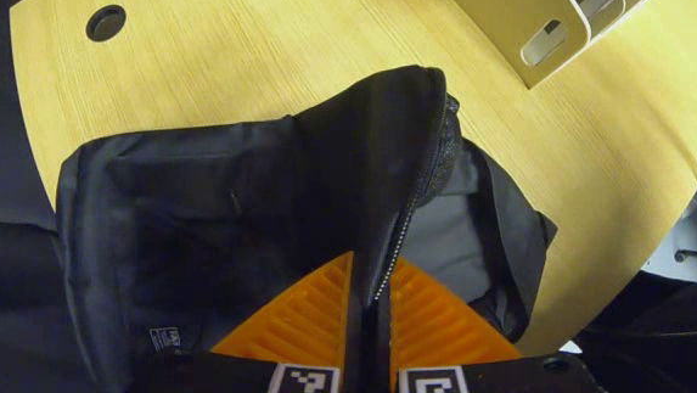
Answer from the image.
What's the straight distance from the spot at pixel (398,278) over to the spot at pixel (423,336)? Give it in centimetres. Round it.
Approximately 4 cm
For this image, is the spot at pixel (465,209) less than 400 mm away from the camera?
Yes
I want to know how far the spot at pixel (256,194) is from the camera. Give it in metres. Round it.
Approximately 0.32 m
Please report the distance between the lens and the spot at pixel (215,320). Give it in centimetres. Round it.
Approximately 30 cm
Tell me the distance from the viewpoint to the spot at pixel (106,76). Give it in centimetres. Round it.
Approximately 36 cm
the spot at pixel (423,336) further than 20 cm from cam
No
